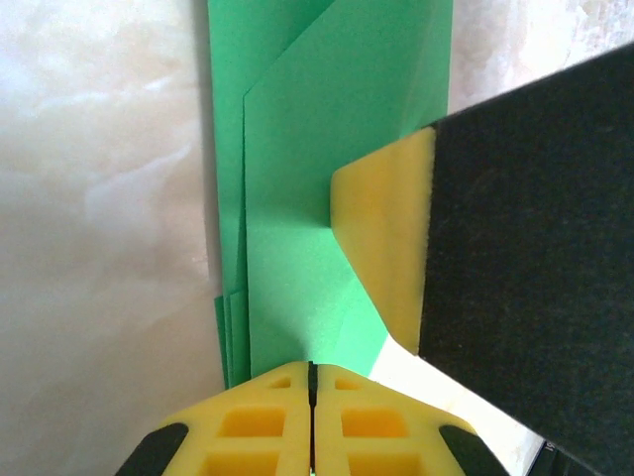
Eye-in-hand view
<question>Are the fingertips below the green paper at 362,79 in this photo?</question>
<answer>yes</answer>
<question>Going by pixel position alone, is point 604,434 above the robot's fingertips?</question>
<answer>no</answer>
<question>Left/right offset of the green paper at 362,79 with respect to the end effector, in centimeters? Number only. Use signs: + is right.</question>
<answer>1.3</answer>
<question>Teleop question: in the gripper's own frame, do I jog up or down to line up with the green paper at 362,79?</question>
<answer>up</answer>
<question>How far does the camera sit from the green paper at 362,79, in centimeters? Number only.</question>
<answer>10.3</answer>
